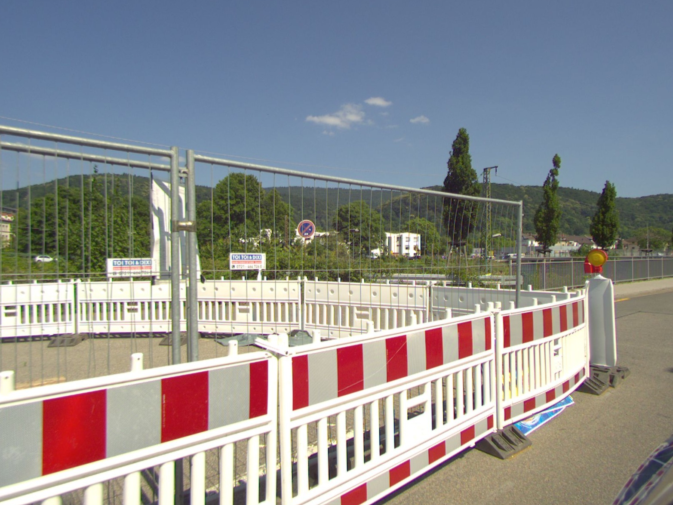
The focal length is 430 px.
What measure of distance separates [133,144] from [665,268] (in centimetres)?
3101

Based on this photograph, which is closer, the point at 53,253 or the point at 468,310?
the point at 468,310

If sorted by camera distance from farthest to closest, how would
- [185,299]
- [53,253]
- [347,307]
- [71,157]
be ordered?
[53,253] > [185,299] > [347,307] > [71,157]

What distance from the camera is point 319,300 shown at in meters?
7.24

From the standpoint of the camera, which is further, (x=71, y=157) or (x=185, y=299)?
(x=185, y=299)

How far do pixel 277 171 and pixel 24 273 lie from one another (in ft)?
4.52

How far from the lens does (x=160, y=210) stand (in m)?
2.27

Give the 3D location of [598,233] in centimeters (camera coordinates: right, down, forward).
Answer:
(1522, -108, 2551)

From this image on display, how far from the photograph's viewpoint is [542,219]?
21.0m

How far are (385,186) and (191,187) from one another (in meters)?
1.38

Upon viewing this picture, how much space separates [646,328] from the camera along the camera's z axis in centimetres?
869

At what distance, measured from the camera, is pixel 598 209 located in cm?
2622

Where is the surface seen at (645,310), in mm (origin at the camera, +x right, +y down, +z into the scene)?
(8029, 1462, 11522)

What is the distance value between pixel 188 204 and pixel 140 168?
65 cm

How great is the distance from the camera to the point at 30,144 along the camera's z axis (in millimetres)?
1915

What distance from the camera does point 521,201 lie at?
14.0 feet

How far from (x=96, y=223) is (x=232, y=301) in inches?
352

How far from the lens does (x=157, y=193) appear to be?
7.57 feet

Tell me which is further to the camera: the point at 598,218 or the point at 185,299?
the point at 598,218

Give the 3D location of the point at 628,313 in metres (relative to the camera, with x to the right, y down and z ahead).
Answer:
(7.34, 1.48, 11.13)

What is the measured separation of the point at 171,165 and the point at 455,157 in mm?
15393

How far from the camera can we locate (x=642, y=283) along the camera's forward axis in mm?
20788

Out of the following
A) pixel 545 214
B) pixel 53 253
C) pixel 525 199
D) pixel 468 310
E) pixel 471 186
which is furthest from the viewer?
pixel 545 214
